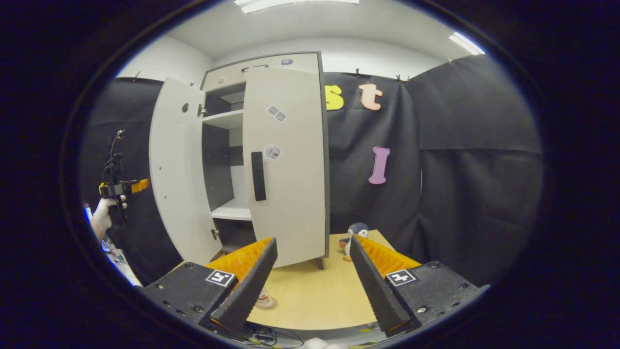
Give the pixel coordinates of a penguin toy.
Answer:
(356, 231)

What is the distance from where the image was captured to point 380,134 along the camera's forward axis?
99.9cm

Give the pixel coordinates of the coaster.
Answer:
[268,305]

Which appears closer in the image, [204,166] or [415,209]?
[204,166]

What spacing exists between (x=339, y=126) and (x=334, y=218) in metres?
0.764

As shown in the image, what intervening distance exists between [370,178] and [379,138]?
330mm

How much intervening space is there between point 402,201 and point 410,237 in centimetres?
45.9

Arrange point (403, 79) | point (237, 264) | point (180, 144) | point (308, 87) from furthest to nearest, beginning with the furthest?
point (403, 79) → point (308, 87) → point (180, 144) → point (237, 264)

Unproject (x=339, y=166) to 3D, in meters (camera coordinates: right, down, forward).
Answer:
(0.202, -0.093, 1.062)

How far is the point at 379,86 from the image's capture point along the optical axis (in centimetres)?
93.6

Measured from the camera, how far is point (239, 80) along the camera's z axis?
0.440 m

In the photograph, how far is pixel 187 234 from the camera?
1.174 feet

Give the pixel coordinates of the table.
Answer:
[310,295]

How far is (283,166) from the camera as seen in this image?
46.5 centimetres

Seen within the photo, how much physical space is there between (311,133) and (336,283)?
0.751 metres

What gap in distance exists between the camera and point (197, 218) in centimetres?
43.6

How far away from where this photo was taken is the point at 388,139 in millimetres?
1003

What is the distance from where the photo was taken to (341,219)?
1.117 metres

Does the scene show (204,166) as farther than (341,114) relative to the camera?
No

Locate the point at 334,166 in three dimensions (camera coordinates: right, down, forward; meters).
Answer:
(0.171, -0.092, 1.064)
